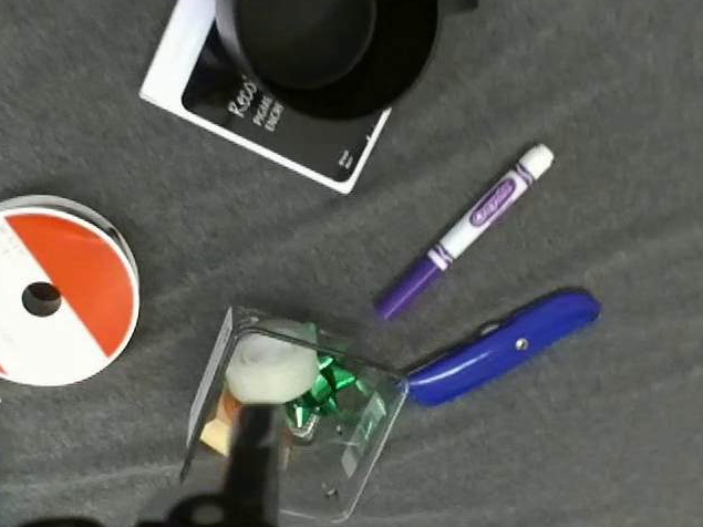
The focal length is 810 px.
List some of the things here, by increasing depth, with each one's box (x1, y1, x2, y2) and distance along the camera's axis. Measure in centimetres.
1. ribbon spool: [225, 320, 319, 404]; 43.6 cm
2. purple marker: [375, 144, 554, 320]; 47.8 cm
3. green gift bow: [286, 354, 366, 432]; 48.1 cm
4. clear plastic container: [180, 307, 409, 523]; 51.7 cm
5. blue utility knife: [409, 290, 600, 406]; 51.9 cm

